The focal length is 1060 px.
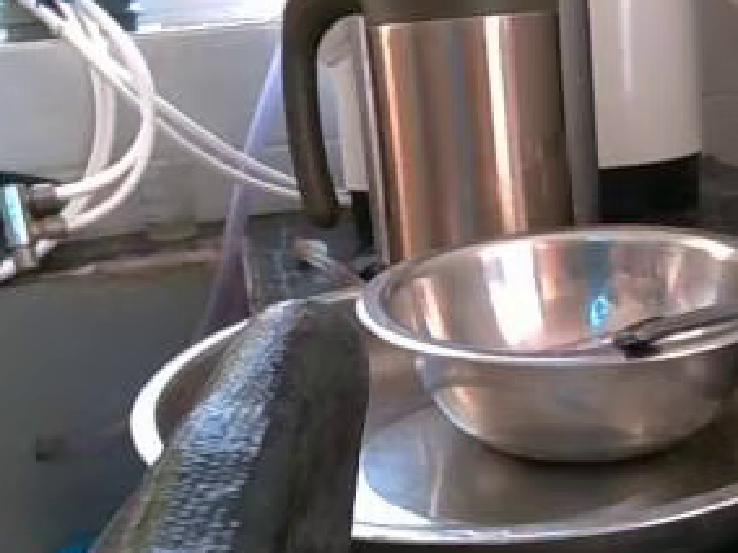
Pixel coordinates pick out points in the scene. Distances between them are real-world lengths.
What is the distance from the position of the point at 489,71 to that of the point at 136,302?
32.6cm

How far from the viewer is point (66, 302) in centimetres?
64.0

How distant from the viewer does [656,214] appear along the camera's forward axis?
1.956 ft

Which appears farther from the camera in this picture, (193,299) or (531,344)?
(193,299)

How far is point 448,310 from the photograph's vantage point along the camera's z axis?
0.332 metres

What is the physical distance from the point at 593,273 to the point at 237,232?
0.331m

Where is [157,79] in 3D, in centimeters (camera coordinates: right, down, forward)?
(-13.5, -12.8, 68.2)

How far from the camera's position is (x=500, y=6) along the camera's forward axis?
0.389 metres

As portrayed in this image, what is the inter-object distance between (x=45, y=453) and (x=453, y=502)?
0.444 m

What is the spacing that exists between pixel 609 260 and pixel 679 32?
0.299m

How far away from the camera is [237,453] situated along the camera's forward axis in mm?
71

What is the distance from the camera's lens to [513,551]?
208 millimetres

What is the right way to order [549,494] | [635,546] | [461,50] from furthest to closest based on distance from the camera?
[461,50] > [549,494] > [635,546]

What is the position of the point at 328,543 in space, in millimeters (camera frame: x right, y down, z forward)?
(-3, 20, 77)

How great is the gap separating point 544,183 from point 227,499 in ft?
1.167

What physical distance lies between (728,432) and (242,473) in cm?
22.9

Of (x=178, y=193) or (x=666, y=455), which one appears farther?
(x=178, y=193)

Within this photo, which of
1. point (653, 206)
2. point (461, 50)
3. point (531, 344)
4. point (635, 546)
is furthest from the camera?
point (653, 206)

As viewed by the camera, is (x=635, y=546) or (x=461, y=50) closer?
(x=635, y=546)

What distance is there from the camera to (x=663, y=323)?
24.4 centimetres

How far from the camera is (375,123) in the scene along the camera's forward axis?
1.431 ft

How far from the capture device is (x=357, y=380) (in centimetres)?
9.2

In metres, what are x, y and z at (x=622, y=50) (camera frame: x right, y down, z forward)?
(0.145, -0.130, 0.581)
